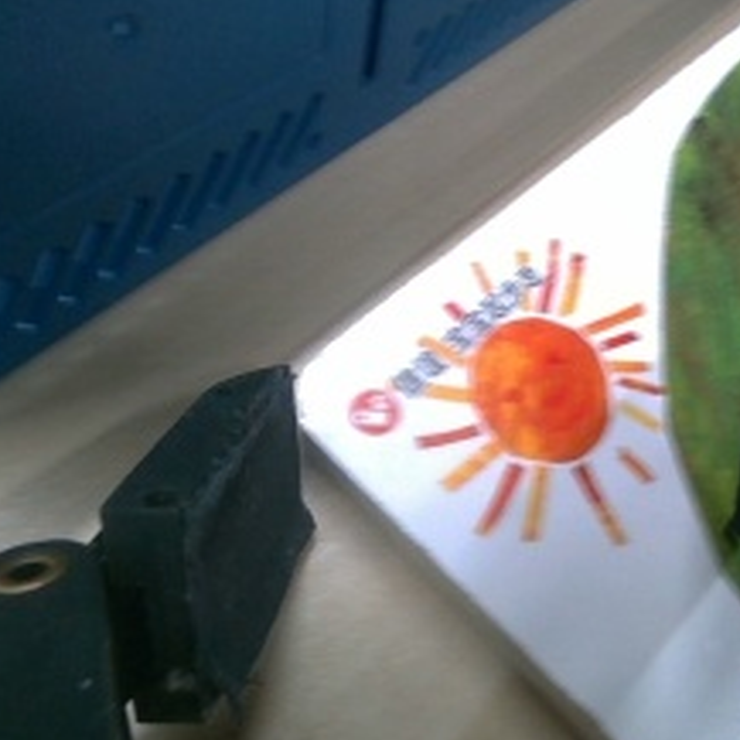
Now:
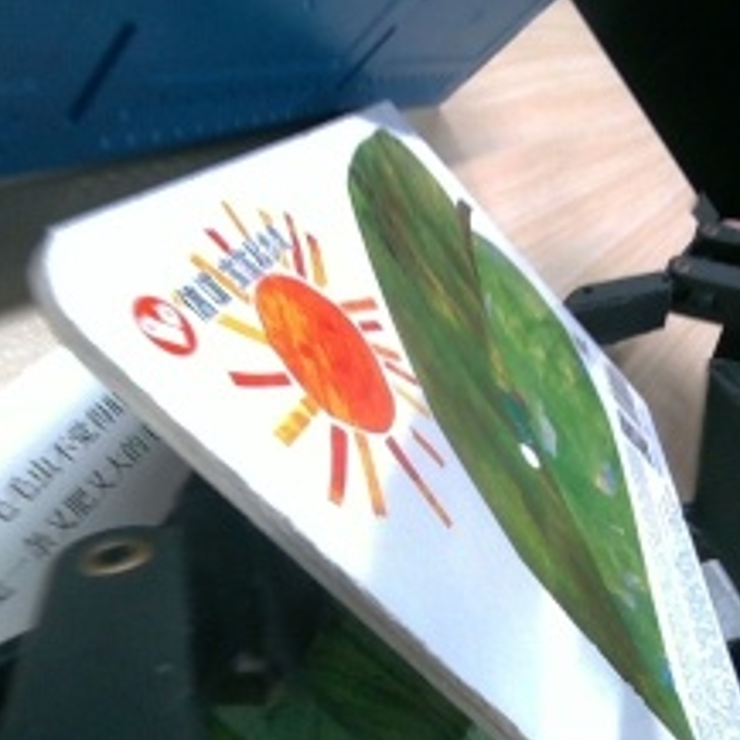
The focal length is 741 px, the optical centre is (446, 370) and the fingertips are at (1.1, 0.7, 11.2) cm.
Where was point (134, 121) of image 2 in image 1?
[429, 52]
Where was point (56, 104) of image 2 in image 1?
[350, 66]
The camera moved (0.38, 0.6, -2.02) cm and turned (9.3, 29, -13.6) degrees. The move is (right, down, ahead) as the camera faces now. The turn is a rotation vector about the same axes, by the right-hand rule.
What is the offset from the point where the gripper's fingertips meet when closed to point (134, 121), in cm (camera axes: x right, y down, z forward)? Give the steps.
Same point in image 1: (429, 52)
Lens distortion: small, but the parallax is too slight for a reliable depth
Depth ~ 14.5 cm
Right of the camera = (x - centre x) * depth / focal length = (134 - 446) * 14.5 / 741 = -6.1 cm
Down from the camera = (y - centre y) * depth / focal length = (121 - 370) * 14.5 / 741 = -4.9 cm
From the fingertips = (right, down, depth) - fingertips = (-6.1, -4.9, 14.5) - (1.1, 0.7, 11.2) = (-7.2, -5.6, 3.3) cm
Between the fingers? no
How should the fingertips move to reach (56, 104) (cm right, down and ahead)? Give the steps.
Same point in image 1: (350, 66)
Lens distortion: small
With the camera's turn undone = (350, 66) rotated by (-9.3, -29, 13.6) degrees = (4, 93)
Parallax in x = 4 - 56 = -52 px
Pixels from centre = 4 - 446 = -442 px
Depth = (focal length * move right - pixels from centre * move ahead) / parallax = (741 * 0.38 - (-442) * (-2.02)) / (-52) = (281.58 - 892.84) / (-52) = -611.26 / (-52) = 11.8 cm
Right of the camera = (x - centre x) * depth / focal length = (56 - 446) * 11.8 / 741 = -6.2 cm
Down from the camera = (y - centre y) * depth / focal length = (104 - 370) * 11.8 / 741 = -4.2 cm
From the fingertips = (right, down, depth) - fingertips = (-6.2, -4.2, 11.8) - (1.1, 0.7, 11.2) = (-7.3, -4.9, 0.6) cm
Between the fingers? no
